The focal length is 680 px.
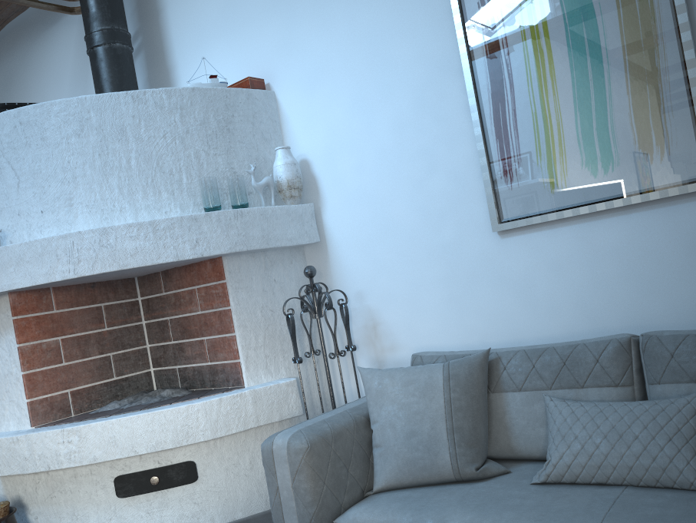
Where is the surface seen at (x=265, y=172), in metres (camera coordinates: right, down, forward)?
(-0.48, -0.51, 3.91)

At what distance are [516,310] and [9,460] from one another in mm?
2621

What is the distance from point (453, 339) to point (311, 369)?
0.89 meters

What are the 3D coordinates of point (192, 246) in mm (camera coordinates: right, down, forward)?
(-792, -78, 3452)

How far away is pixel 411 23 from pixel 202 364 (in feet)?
7.02

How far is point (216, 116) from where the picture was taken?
3.75 metres

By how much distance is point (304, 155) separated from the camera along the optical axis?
3.96m

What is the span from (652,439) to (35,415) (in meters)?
2.92

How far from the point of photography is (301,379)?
3.84 metres

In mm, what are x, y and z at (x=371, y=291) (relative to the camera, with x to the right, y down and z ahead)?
(131, 165, 3742)

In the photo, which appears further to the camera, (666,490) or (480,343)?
(480,343)

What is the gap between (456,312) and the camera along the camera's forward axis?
11.3 feet

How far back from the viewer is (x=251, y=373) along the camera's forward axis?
12.0 ft

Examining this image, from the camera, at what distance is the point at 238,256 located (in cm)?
369

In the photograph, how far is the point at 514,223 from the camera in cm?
317

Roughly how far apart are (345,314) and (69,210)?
1.53 m

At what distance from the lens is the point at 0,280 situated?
337 cm

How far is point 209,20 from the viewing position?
4.34 meters

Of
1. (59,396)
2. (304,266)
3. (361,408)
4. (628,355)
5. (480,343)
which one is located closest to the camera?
(628,355)

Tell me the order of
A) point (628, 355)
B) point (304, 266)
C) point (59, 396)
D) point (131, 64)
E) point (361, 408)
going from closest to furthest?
1. point (628, 355)
2. point (361, 408)
3. point (59, 396)
4. point (304, 266)
5. point (131, 64)

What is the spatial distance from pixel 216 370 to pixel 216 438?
0.39 metres

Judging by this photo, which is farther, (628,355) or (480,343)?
(480,343)

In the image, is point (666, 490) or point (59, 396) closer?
point (666, 490)
